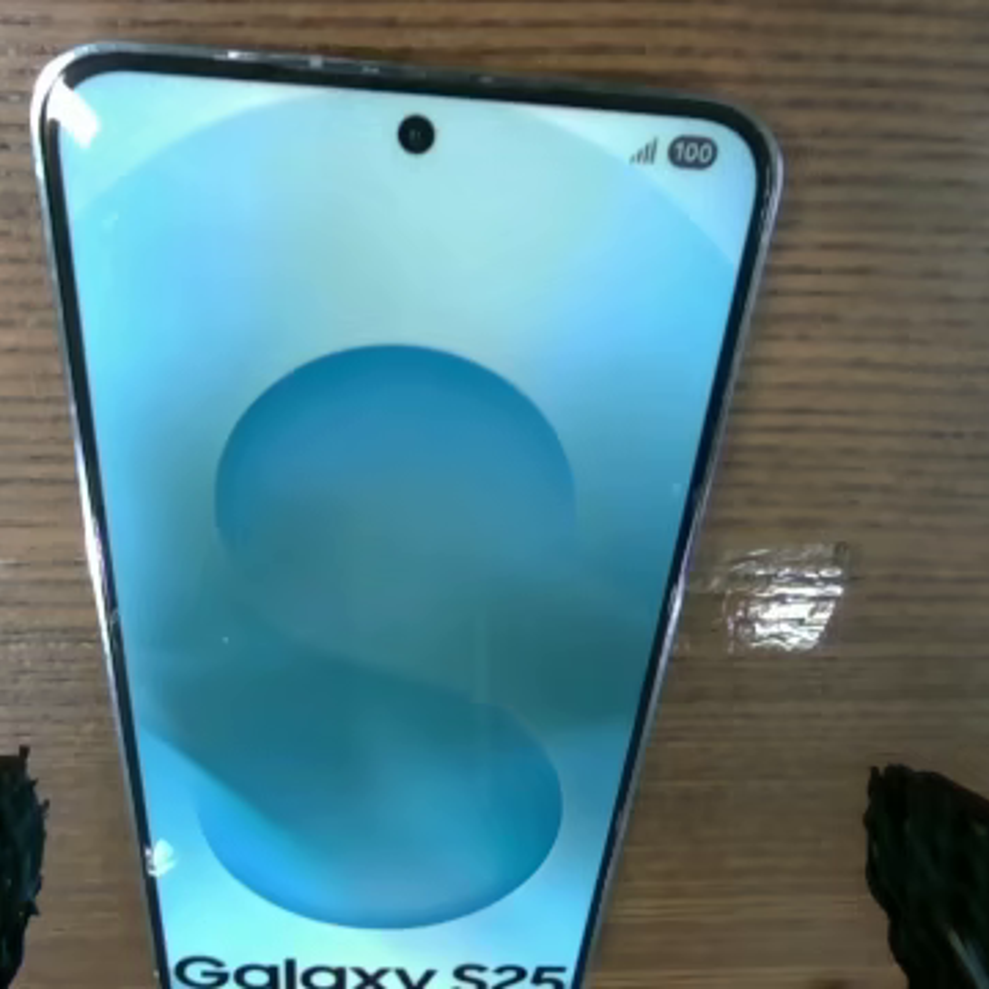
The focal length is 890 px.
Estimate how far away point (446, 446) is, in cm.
10.0
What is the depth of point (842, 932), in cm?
16.0
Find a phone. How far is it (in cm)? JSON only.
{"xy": [405, 270], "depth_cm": 9.1}
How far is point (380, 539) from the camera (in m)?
0.106
